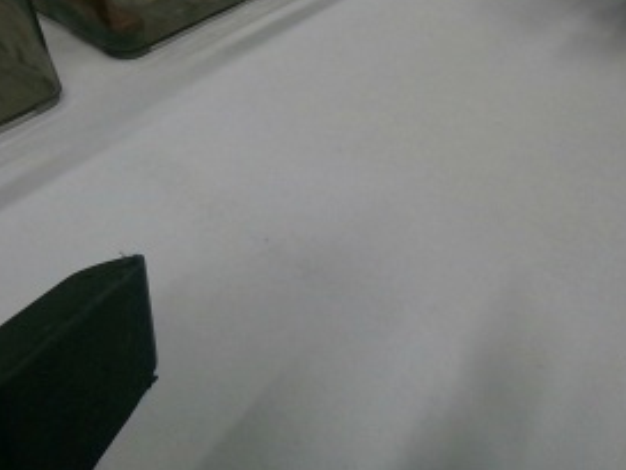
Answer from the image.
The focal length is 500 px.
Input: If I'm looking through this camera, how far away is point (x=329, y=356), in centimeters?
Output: Around 13.6 centimeters.
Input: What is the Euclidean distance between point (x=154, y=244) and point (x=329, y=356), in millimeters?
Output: Looks like 64 millimeters.
